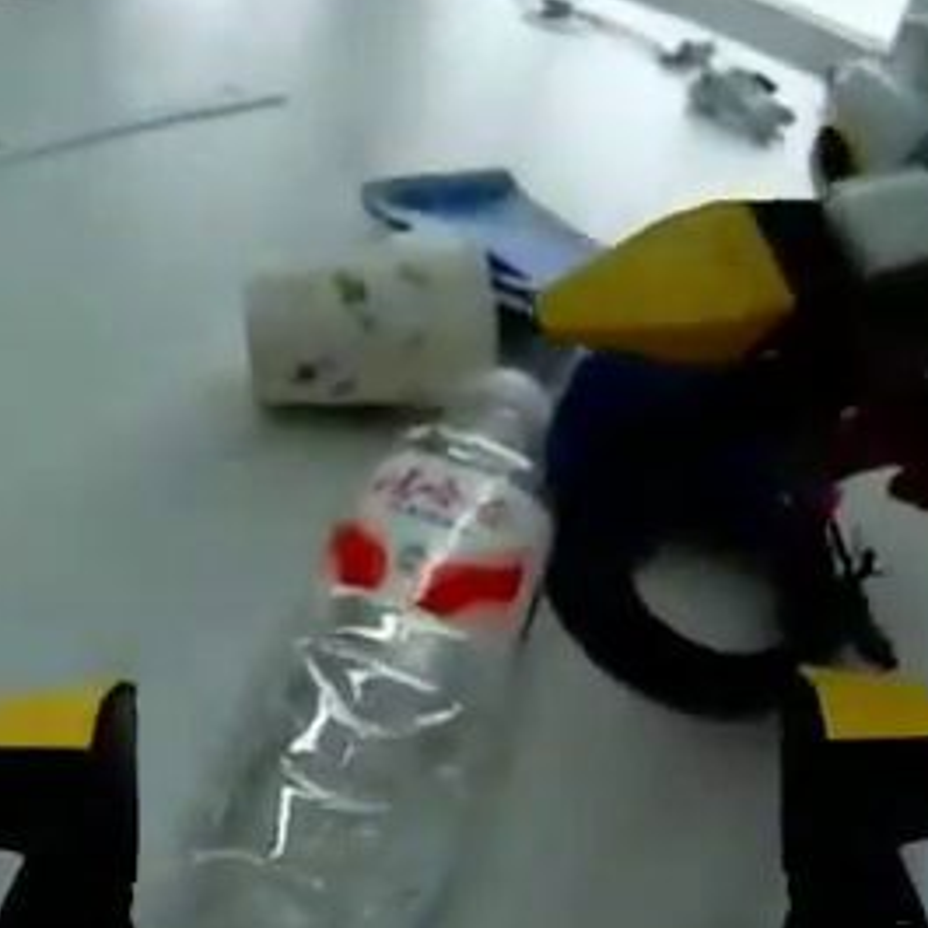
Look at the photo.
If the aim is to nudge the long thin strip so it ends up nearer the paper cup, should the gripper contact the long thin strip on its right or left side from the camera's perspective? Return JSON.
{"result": "left"}
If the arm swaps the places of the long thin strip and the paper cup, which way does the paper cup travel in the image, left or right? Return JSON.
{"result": "left"}
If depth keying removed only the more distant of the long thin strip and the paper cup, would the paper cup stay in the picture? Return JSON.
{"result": "yes"}
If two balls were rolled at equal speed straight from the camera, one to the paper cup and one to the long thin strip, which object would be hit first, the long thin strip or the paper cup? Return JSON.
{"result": "the paper cup"}
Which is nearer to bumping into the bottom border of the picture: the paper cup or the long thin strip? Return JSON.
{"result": "the paper cup"}
